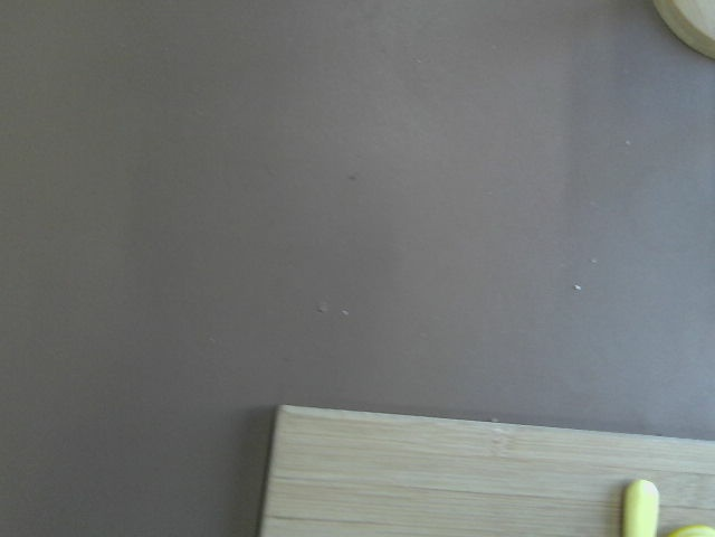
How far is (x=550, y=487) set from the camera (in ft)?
1.088

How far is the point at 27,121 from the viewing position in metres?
0.340

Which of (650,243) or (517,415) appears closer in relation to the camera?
(517,415)

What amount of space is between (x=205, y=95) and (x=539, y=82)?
245 mm

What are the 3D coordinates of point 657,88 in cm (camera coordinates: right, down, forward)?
(23.2, -13.8, 40.1)

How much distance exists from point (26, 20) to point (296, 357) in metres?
0.294

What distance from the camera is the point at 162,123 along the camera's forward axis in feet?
1.152

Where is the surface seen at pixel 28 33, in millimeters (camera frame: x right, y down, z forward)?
(-224, -159, 349)

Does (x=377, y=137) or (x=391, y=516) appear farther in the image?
(x=377, y=137)

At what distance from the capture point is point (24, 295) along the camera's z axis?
326 millimetres

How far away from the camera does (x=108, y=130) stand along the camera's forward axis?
346 millimetres

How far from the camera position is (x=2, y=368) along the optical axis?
0.318 m

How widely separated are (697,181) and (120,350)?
432mm

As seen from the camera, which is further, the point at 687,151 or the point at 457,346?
the point at 687,151

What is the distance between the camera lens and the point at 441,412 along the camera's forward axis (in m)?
0.346

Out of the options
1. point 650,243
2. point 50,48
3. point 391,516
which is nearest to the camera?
point 391,516

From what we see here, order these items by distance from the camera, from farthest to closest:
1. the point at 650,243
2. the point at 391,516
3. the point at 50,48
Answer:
the point at 650,243 > the point at 50,48 > the point at 391,516

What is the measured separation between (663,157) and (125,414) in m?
0.422

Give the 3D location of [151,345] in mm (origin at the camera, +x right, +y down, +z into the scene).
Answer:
(-133, 50, 331)

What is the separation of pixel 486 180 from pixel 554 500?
219 mm

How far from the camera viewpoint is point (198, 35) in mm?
363

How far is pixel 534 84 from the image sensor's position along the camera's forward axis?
38.9 centimetres

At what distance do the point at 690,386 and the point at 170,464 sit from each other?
0.361 meters
